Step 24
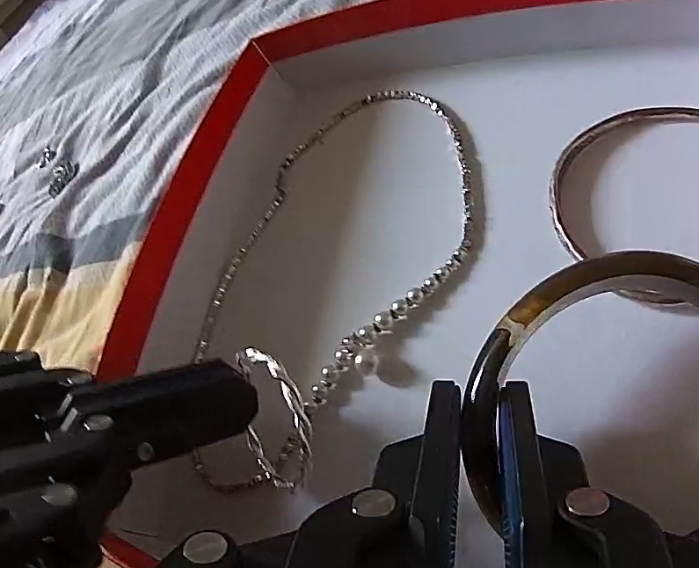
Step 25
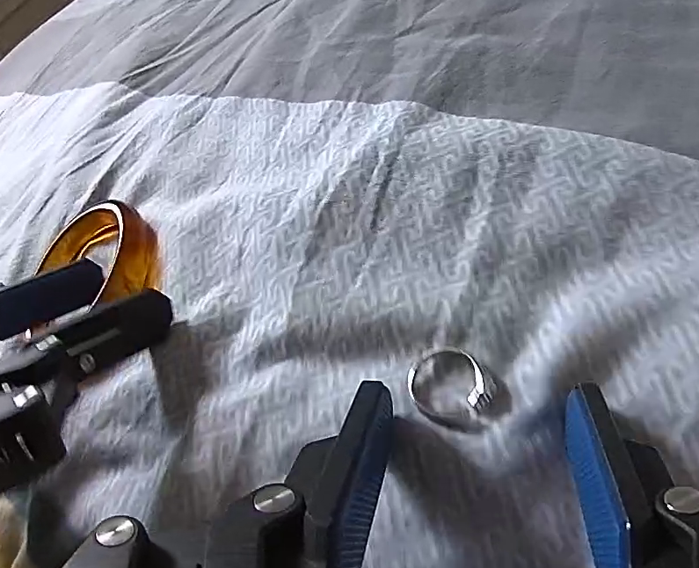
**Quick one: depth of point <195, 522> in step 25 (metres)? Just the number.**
0.130

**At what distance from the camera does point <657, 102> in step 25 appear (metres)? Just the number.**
0.150

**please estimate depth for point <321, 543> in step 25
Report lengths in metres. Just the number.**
0.075

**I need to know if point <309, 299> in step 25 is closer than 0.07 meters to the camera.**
no

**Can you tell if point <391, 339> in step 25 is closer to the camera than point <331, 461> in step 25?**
no

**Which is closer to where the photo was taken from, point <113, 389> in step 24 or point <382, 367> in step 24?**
point <113, 389> in step 24

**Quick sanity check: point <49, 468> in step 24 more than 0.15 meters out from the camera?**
no

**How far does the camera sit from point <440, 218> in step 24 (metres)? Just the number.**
0.173

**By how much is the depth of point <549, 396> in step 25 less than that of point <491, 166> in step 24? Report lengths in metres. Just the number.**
0.054

